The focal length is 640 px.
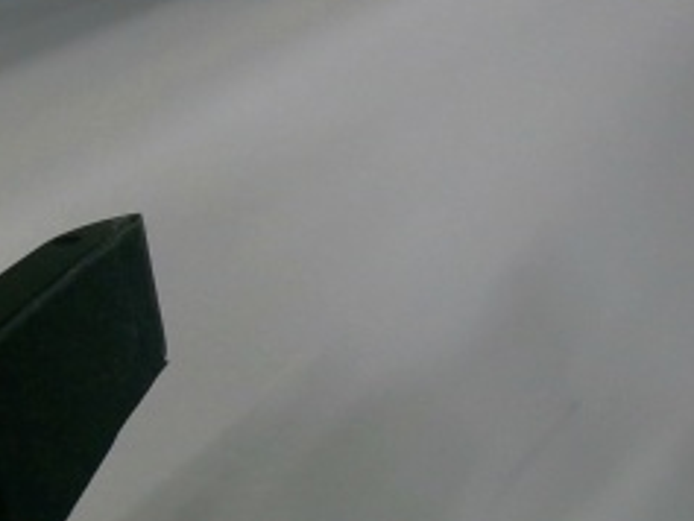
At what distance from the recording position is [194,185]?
165 millimetres

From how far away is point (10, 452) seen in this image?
0.231 feet

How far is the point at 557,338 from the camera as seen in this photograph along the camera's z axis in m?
0.146

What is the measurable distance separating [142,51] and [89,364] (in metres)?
0.134

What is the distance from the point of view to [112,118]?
0.579ft

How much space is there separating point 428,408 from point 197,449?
0.048m

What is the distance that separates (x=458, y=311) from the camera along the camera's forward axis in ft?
0.488

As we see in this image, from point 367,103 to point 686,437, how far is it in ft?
0.394

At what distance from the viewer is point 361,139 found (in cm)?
17.7

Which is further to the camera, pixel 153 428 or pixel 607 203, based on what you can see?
pixel 607 203

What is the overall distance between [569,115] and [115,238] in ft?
0.472

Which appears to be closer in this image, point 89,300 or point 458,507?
point 89,300

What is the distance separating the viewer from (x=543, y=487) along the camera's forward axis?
0.127 m

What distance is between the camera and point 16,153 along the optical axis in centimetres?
16.8

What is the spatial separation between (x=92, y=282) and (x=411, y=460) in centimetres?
7.5

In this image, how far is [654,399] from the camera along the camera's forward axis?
0.138 m

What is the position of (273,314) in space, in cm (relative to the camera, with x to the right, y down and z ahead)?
(-1.6, 1.2, 14.7)

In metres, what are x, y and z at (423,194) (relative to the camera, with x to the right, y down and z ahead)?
(0.020, -0.017, 0.167)

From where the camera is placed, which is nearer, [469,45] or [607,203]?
[607,203]

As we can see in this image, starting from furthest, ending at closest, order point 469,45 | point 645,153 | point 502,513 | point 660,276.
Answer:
point 469,45
point 645,153
point 660,276
point 502,513

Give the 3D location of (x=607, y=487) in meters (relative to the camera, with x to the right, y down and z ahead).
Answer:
(0.054, 0.047, 0.127)

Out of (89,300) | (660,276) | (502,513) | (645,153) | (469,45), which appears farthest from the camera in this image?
(469,45)

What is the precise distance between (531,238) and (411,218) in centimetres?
3.2
